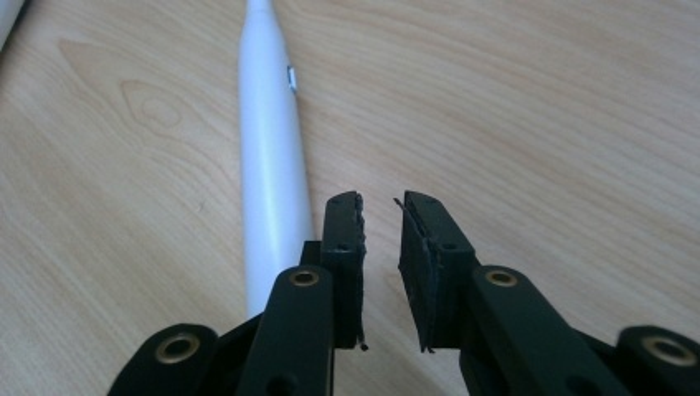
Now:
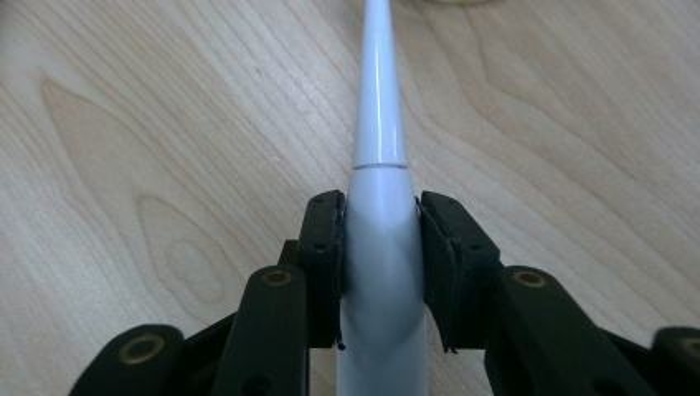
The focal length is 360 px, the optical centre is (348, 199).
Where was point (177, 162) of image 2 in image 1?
[147, 61]
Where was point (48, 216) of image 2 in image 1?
[60, 105]
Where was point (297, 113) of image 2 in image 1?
[222, 24]
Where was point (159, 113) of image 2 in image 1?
[135, 41]
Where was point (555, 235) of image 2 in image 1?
[392, 46]
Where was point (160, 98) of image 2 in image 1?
[136, 34]
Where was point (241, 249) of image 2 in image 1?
[191, 94]
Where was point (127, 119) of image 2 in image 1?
[115, 48]
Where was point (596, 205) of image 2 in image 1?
[414, 27]
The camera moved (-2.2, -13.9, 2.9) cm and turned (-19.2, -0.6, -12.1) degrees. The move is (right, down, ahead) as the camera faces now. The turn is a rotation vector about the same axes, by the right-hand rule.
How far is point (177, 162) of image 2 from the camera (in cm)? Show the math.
In image 1: (147, 61)
Lens distortion: small
Corrected for the turn = (147, 61) rotated by (19.2, 0.6, 12.1) degrees = (159, -156)
Parallax in y = -156 - 162 = -318 px
Pixels from centre = -156 - 199 = -355 px
Depth = (focal length * move down - pixels from centre * move ahead) / parallax = (360 * (-13.9) - (-355) * 2.9) / (-318) = (-5004 - (-1029.5)) / (-318) = -3974.5 / (-318) = 12.5 cm
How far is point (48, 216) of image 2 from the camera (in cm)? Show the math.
In image 1: (60, 105)
Lens distortion: small
Corrected for the turn = (60, 105) rotated by (19.2, 0.6, 12.1) degrees = (55, -115)
Parallax in y = -115 - 216 = -331 px
Pixels from centre = -115 - 199 = -314 px
Depth = (focal length * move down - pixels from centre * move ahead) / parallax = (360 * (-13.9) - (-314) * 2.9) / (-331) = (-5004 - (-910.6)) / (-331) = -4093.4 / (-331) = 12.4 cm
